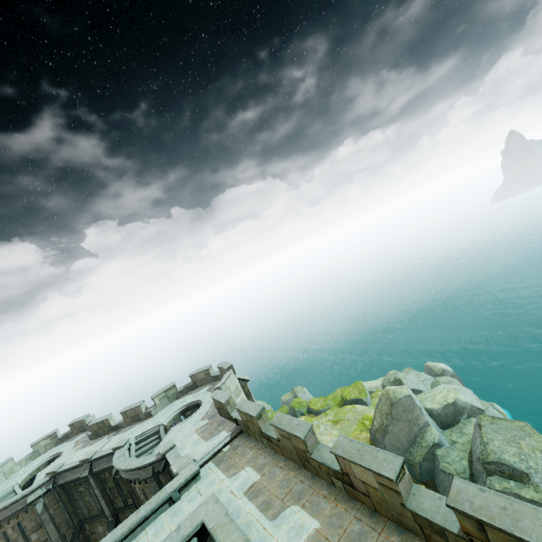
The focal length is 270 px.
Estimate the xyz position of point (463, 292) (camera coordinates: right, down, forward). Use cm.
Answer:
(5643, 633, 7938)

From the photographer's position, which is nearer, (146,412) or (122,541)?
(122,541)

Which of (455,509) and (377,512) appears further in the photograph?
(377,512)

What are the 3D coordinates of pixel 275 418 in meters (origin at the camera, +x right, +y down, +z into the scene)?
(0.21, 6.52, 11.95)

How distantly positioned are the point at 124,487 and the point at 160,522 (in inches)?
492

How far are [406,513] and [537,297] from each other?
3288 inches

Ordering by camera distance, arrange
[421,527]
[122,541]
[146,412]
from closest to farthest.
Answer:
[421,527] < [122,541] < [146,412]

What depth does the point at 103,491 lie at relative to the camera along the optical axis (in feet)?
68.3

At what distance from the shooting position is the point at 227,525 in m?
9.35

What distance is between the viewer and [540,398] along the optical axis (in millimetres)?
35250

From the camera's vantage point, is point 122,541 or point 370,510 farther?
point 122,541

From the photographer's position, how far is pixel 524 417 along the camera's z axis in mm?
35062

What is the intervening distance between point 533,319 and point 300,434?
217 ft

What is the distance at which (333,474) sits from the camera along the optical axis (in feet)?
30.7

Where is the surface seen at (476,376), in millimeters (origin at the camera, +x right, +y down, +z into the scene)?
(31733, 16292, 41875)

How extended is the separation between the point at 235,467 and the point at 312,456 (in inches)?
198

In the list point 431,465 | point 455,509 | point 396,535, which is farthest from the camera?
point 431,465

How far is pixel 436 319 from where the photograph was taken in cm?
7488

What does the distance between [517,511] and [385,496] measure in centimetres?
329

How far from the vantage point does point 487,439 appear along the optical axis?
1688 cm

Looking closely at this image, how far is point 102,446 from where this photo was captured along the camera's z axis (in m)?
22.2

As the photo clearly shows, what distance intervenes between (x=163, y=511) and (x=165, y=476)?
197 inches

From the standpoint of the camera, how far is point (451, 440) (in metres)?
20.8
